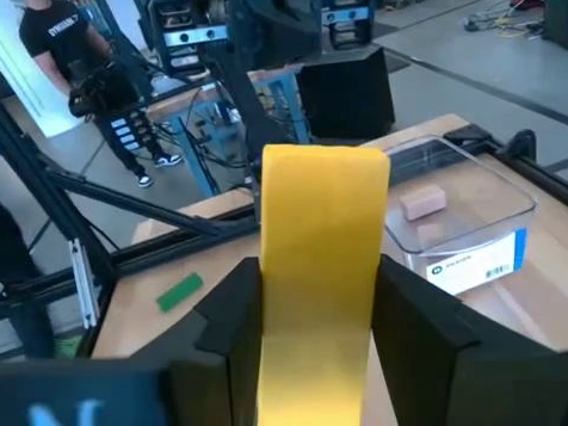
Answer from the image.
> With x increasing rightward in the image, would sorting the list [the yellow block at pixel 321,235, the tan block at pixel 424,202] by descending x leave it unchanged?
No
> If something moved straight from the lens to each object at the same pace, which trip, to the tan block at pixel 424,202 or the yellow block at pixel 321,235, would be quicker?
The yellow block
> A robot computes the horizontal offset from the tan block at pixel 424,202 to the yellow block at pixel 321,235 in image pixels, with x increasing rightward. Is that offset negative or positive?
Negative
